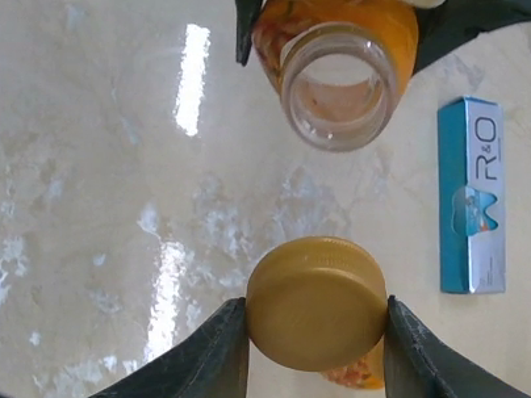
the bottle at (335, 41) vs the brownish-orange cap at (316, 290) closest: brownish-orange cap
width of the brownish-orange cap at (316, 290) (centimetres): 3.7
